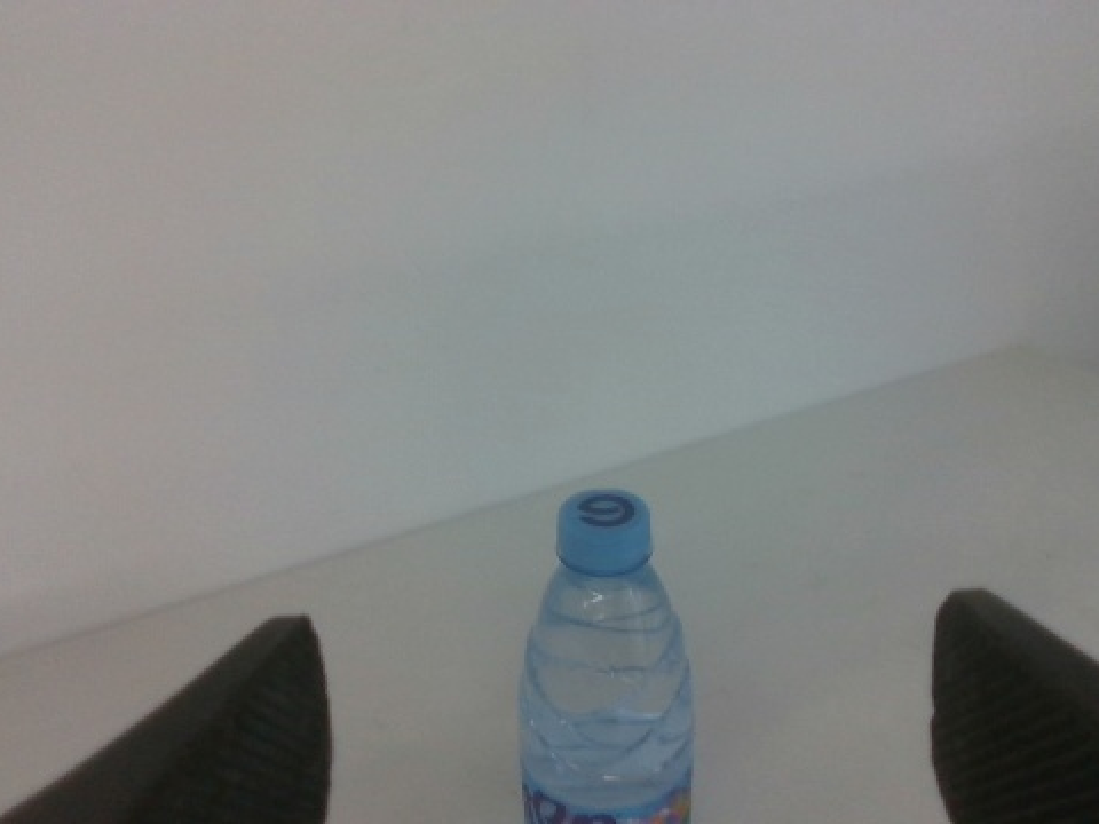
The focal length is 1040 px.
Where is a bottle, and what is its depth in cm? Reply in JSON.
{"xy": [603, 676], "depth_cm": 34.4}
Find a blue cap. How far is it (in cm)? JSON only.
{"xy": [603, 525], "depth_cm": 33.6}
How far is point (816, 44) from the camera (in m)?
0.654
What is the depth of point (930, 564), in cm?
59.8
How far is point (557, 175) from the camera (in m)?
0.601
